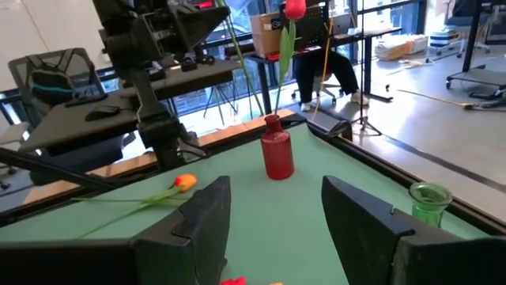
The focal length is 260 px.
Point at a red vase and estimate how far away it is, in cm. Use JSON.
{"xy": [277, 157], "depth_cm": 50.4}
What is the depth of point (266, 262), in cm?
35.8
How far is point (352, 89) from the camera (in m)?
2.910
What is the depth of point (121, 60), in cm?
41.0
